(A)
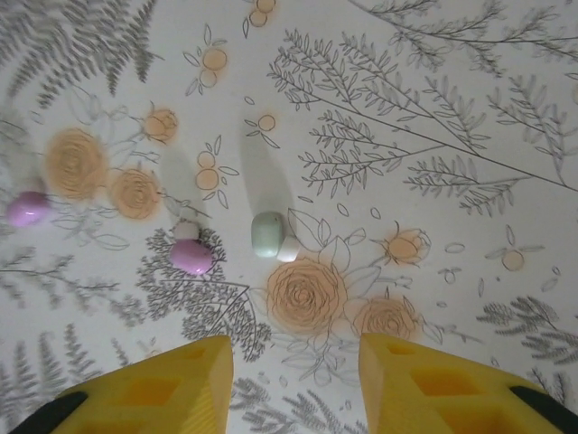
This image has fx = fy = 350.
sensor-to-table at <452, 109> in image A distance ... 16.1 cm
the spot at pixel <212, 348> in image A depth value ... 8.1 cm
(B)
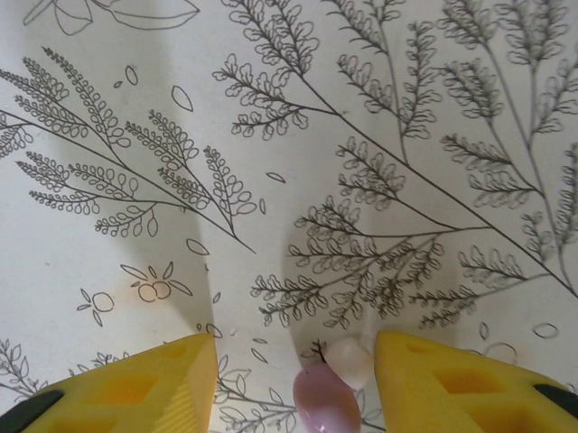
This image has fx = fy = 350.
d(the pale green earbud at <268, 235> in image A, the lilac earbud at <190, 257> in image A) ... 4.1 cm
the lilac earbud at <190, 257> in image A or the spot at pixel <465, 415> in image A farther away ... the lilac earbud at <190, 257> in image A
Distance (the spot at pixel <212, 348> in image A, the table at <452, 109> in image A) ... 14.5 cm
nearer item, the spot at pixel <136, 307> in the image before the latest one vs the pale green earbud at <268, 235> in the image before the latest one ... the pale green earbud at <268, 235> in the image before the latest one
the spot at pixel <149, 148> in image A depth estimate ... 18.9 cm
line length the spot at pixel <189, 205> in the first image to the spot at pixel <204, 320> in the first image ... 6.2 cm
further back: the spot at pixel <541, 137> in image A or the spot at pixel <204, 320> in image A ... the spot at pixel <204, 320> in image A
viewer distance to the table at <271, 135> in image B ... 8.6 cm
